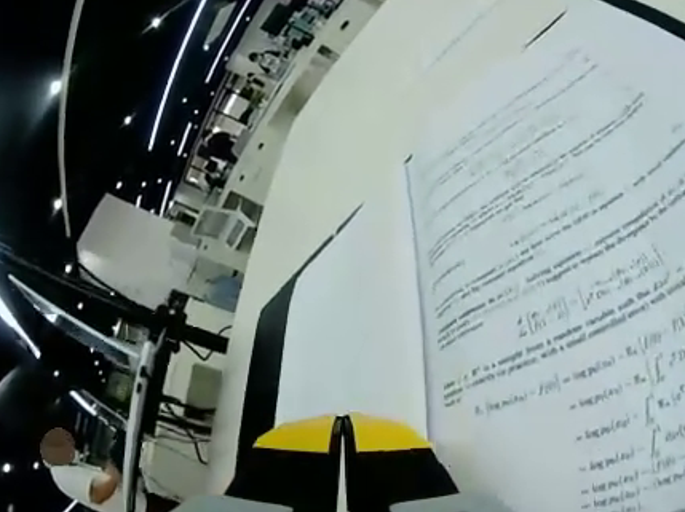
measured depth of the printed page at [578, 294]: 9.0 cm
viewer distance to the spot at pixel [138, 455]: 34.0 cm
the spot at pixel [213, 278] depth value: 391.8 cm
distance the spot at pixel [366, 284] to the printed page at [578, 294]: 14.1 cm
camera depth of the spot at pixel [320, 286]: 29.2 cm
measured depth of the spot at pixel [337, 380]: 20.3 cm
